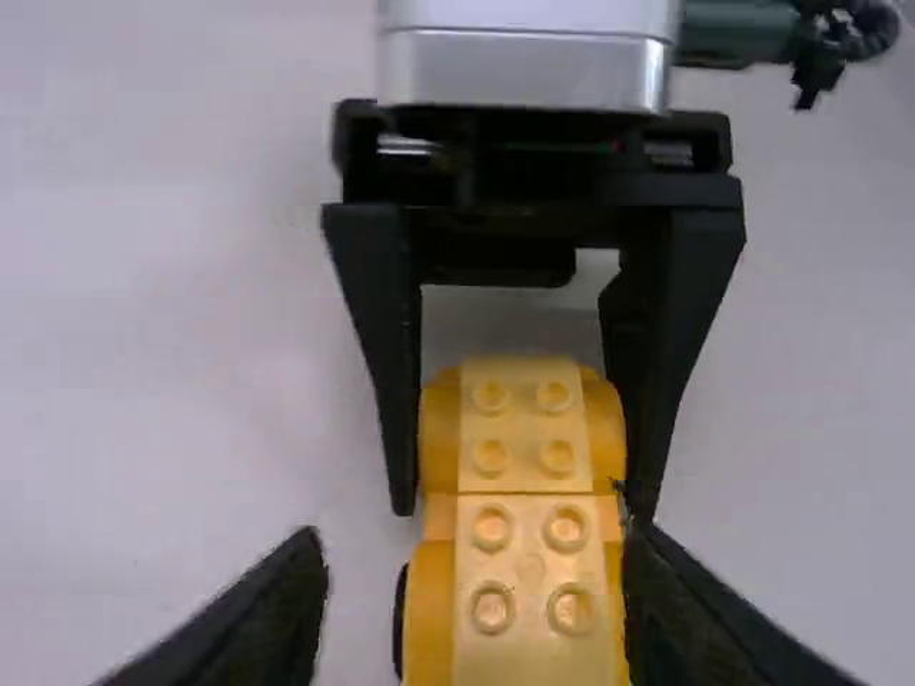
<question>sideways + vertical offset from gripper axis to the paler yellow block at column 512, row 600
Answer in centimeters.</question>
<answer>right 0.8 cm, down 2.3 cm</answer>
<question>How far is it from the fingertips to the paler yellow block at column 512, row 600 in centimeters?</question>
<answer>2.5 cm</answer>
